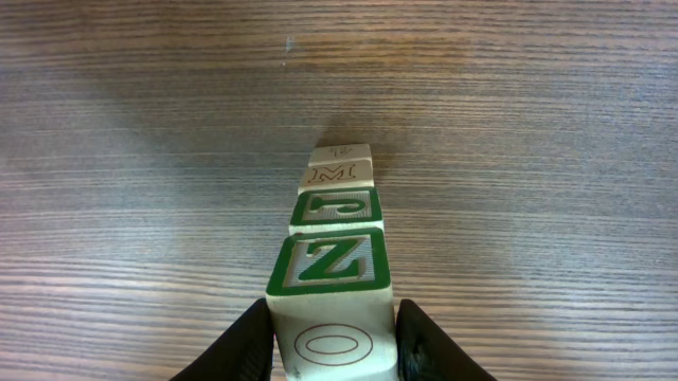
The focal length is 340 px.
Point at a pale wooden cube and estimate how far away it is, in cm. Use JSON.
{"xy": [328, 290], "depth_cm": 8.0}
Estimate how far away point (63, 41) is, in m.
0.17
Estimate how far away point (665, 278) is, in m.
0.21
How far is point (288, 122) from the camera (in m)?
0.18
